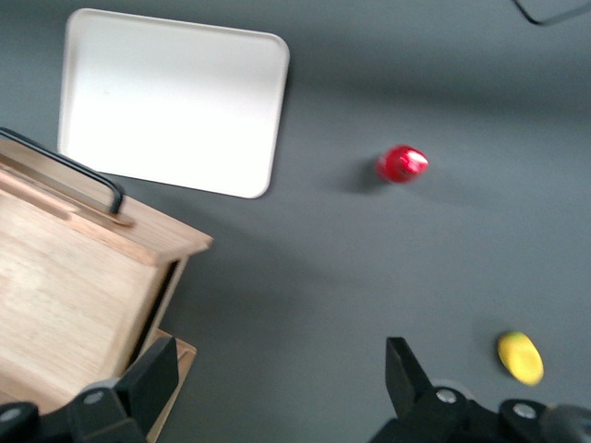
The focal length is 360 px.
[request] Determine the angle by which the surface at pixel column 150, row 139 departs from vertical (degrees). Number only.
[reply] 90
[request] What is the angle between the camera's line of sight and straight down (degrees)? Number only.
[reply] 8
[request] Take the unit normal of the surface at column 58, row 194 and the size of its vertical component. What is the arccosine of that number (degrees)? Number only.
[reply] 83
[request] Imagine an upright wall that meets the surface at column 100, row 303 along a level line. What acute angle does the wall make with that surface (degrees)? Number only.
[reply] 86
